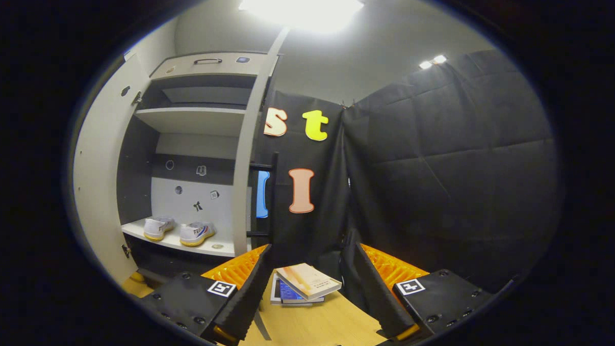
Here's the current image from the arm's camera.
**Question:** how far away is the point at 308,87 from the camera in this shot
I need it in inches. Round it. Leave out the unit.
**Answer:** 47

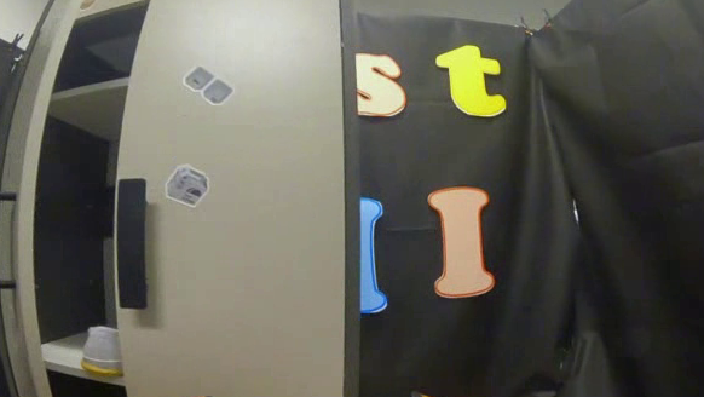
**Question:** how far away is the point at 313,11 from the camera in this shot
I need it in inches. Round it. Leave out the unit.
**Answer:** 17

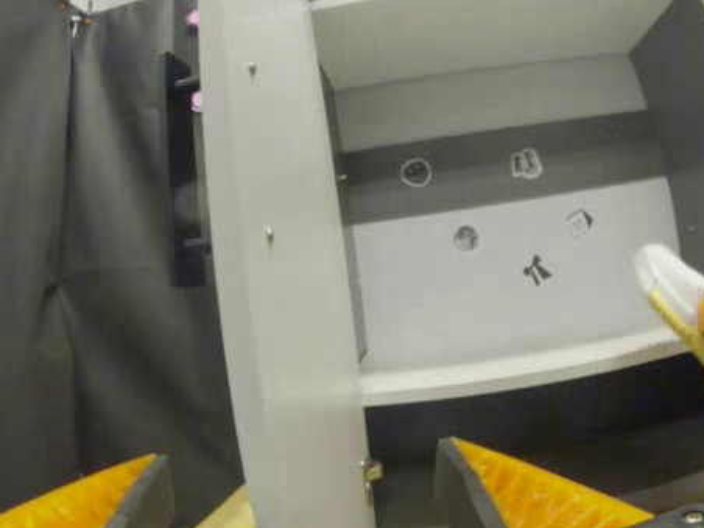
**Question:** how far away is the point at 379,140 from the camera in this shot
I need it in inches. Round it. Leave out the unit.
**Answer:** 26

